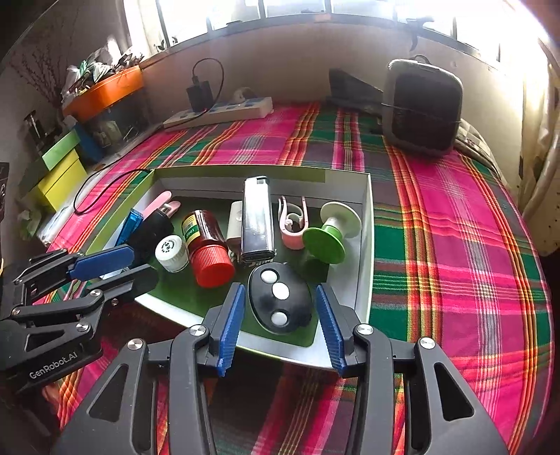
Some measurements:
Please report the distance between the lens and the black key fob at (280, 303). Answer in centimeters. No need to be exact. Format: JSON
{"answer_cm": 11}
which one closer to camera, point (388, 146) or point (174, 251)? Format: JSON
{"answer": "point (174, 251)"}
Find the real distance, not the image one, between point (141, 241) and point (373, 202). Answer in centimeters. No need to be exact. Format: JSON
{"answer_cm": 22}
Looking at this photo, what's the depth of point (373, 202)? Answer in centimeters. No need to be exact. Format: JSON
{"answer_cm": 19}
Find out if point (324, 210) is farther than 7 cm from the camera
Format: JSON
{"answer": true}
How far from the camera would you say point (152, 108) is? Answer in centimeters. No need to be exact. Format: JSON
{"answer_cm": 50}
